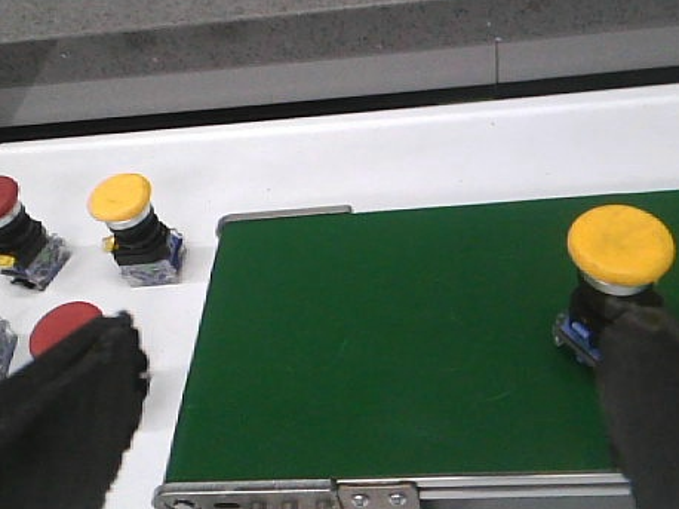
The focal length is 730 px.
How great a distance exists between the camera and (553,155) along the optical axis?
1.636 ft

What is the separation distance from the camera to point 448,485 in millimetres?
309

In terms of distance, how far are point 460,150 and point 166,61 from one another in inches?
8.92

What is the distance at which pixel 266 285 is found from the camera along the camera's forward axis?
0.388 meters

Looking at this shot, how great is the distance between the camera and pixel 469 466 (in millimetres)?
308

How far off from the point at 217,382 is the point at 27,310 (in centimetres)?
20.1

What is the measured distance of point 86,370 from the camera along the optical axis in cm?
9.0

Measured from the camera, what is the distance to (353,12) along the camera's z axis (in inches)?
19.18

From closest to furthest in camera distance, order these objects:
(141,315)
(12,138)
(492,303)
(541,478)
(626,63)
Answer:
(541,478)
(492,303)
(141,315)
(626,63)
(12,138)

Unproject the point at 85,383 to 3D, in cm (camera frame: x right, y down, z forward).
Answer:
(-3.0, 1.5, 9.0)

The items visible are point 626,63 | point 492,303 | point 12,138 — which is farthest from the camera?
point 12,138

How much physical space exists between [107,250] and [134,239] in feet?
0.081

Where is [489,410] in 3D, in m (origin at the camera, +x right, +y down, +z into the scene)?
(0.066, 0.067, 0.321)

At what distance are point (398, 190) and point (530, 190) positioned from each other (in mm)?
90

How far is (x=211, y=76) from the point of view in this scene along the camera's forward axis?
0.550 m

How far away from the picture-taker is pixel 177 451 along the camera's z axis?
1.109 feet

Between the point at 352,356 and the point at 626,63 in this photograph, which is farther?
the point at 626,63

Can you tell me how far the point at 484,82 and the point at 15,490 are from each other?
51.5cm

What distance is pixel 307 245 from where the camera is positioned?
1.309 feet

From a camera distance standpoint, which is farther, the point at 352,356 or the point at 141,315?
the point at 141,315

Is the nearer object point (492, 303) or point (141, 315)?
point (492, 303)

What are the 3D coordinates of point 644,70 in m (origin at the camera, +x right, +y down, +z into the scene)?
(0.228, -0.137, 0.528)

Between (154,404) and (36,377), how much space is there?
1.192ft
